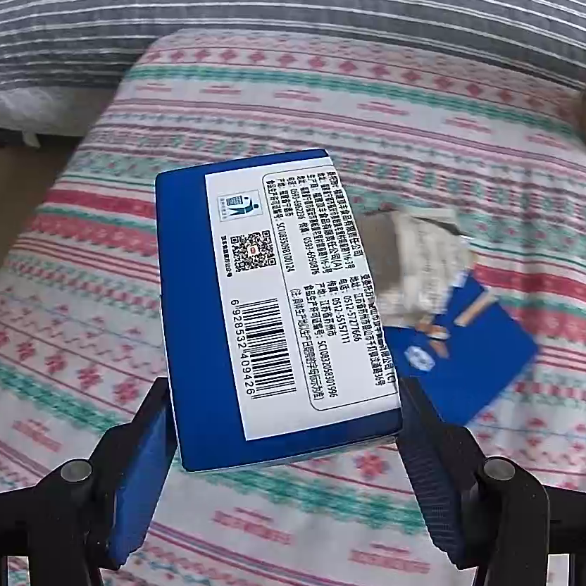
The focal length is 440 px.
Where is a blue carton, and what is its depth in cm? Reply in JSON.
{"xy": [279, 360], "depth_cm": 10.2}
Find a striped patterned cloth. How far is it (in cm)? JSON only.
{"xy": [303, 580], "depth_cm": 17.6}
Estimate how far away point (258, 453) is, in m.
0.09
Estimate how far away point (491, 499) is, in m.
0.07
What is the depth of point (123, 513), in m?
0.07
